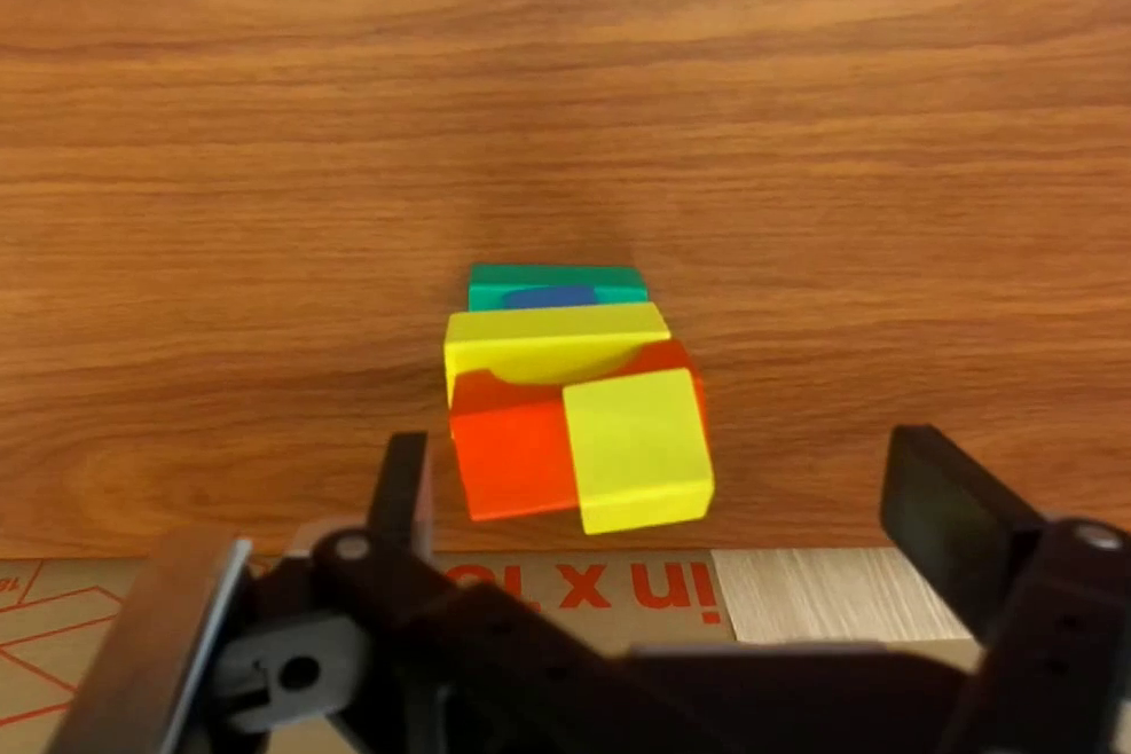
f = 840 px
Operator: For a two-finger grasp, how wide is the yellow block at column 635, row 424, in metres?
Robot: 0.034 metres
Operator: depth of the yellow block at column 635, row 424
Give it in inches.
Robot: 8.4 inches
